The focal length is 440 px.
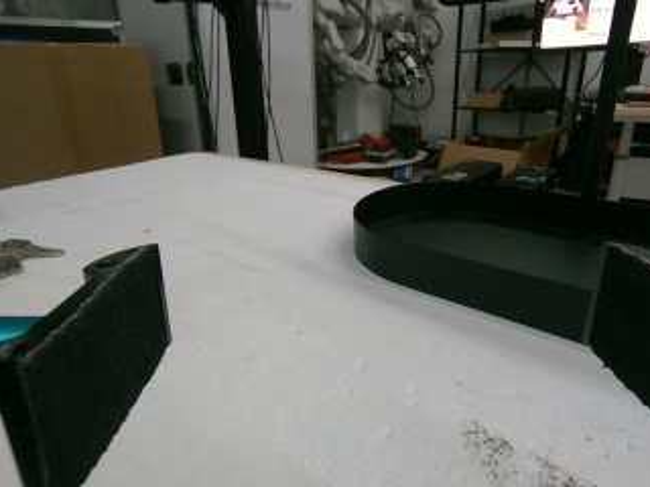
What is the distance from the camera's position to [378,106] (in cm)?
318.1

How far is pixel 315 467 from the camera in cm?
15.8

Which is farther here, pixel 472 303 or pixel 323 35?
pixel 323 35

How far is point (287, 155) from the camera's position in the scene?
271.1cm

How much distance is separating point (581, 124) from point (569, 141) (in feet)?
0.322

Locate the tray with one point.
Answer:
[468,256]

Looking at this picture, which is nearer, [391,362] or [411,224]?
[391,362]

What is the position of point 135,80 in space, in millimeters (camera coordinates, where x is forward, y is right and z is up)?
(1990, -857, 739)

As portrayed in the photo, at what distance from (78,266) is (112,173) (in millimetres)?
331

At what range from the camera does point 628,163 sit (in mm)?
1586

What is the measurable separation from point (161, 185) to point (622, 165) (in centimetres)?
164.8

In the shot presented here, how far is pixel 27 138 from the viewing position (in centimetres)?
173.5

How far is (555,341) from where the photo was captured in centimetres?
21.6

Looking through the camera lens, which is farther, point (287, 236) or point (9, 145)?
point (9, 145)

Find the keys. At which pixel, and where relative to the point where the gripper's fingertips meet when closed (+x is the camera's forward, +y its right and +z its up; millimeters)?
(9, 252), offset (242, -263, -1)

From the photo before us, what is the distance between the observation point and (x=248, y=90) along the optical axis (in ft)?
4.815

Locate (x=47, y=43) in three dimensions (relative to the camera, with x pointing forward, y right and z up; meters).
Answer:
(1.714, -1.080, 0.780)

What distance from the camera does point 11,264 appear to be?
0.334 metres

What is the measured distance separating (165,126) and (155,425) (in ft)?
8.393
